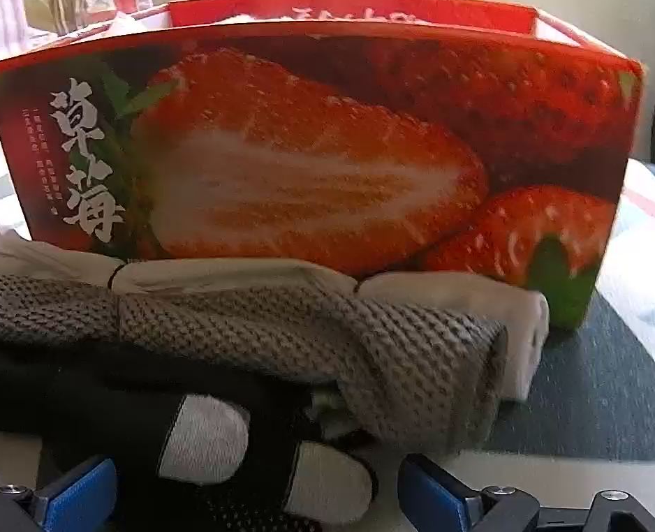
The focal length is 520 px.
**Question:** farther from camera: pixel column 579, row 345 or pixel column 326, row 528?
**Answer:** Pixel column 579, row 345

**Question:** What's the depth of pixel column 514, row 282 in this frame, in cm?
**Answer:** Roughly 22.5 cm

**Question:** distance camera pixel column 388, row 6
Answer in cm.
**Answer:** Roughly 37.1 cm

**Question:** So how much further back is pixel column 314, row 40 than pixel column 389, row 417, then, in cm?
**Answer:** Roughly 4.0 cm

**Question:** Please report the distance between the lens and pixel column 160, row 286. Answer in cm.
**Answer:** Roughly 23.8 cm

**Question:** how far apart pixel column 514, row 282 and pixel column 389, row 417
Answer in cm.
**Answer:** Roughly 10.9 cm

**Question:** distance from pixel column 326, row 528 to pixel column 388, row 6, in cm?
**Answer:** Roughly 36.5 cm

